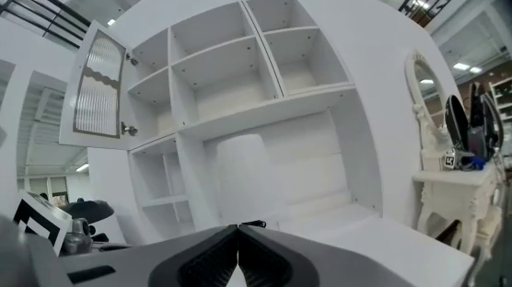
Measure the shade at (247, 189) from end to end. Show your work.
Real size ≈ 17.9 cm
Edge pixels: (240, 135), (252, 219)
Apparent size = √((252 − 240)² + (219 − 135)²) = 85 px
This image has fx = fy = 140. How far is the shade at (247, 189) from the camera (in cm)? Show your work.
Distance from the camera = focal length × real size / apparent size = 140 × 17.9 / 85 = 29.5 cm
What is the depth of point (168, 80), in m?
0.628
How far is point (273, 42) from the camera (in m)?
0.518
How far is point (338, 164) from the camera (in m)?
0.644
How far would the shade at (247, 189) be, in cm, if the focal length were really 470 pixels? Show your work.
Distance from the camera = focal length × real size / apparent size = 470 × 17.9 / 85 = 99.0 cm
